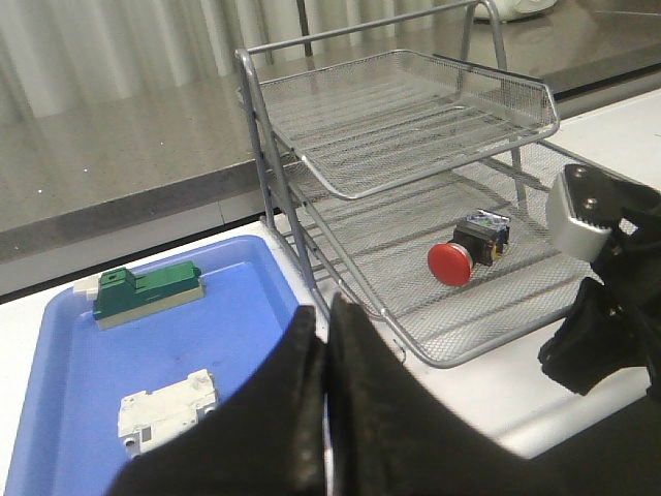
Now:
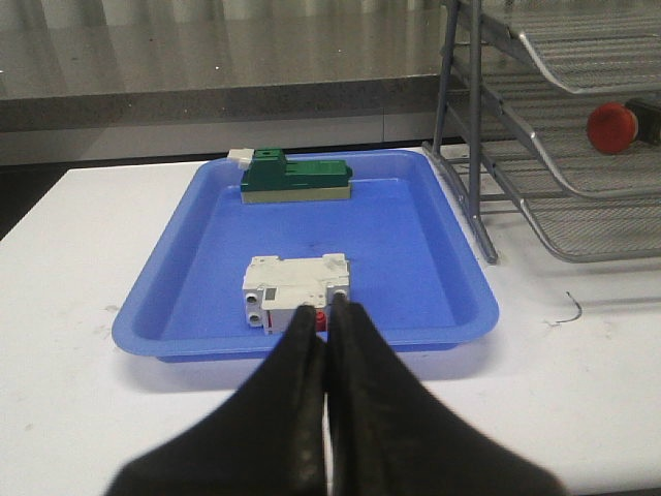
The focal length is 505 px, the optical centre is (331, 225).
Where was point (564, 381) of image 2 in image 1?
hidden
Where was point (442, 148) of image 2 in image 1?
[276, 218]
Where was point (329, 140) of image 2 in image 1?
[173, 235]
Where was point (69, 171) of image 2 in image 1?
out of view
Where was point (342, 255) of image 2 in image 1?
[205, 371]
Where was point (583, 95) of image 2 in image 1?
[358, 198]
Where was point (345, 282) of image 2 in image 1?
[212, 399]
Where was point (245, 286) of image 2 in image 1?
[121, 434]
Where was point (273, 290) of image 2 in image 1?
[148, 429]
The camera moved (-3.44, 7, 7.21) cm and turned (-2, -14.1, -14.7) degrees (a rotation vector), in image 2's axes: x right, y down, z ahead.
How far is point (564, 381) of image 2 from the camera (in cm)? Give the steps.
In image 1: hidden, so can't triangulate
Depth by eye ~ 32.2 cm
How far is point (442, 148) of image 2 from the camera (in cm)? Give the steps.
In image 1: (276, 218)
Lens distortion: small
With the camera's turn undone = (276, 218) rotated by (2, 14.1, 14.7) degrees = (405, 203)
Disparity in y = 203 - 148 = 55 px
Pixels from centre = 203 - 225 = -22 px
Depth = (focal length * move down - pixels from centre * move ahead) / disparity = (505 * 7 - (-22) * 7.21) / 55 = (3535 - (-158.62)) / 55 = 3693.62 / 55 = 67.2 cm
